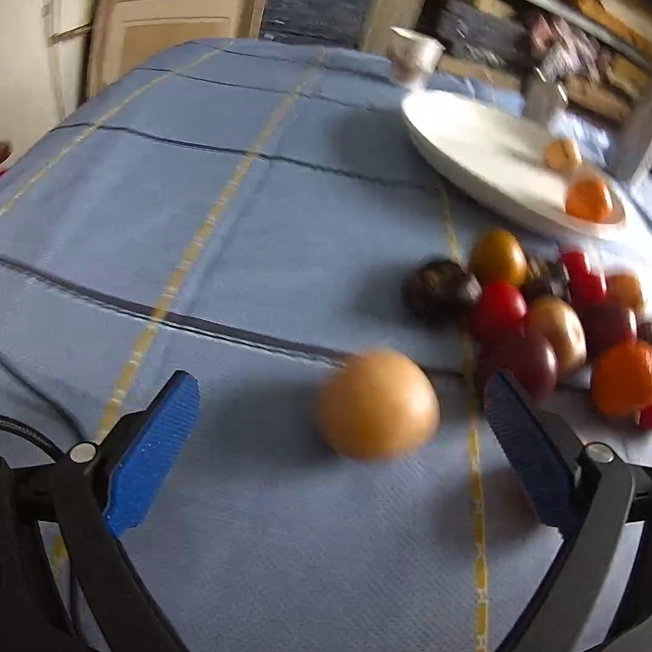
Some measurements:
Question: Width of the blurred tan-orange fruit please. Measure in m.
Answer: about 0.044 m

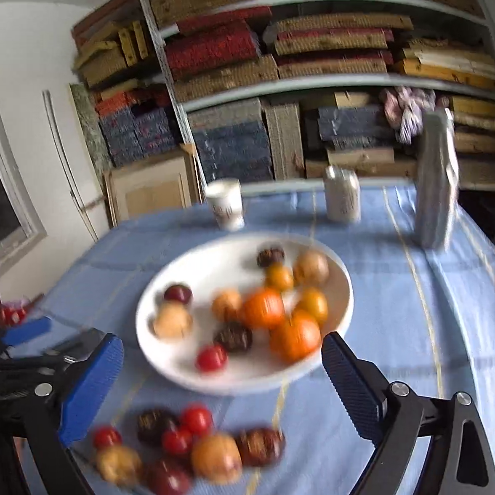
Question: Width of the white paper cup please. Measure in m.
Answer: about 0.063 m

